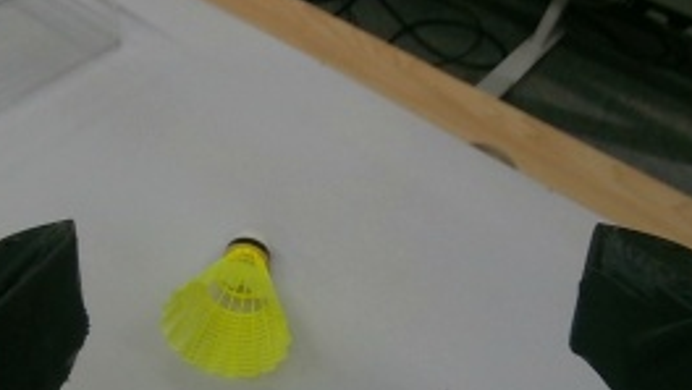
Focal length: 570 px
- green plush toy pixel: Green plush toy not visible.
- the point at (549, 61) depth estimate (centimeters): 184
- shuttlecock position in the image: (229, 323)
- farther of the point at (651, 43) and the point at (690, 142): point at (651, 43)
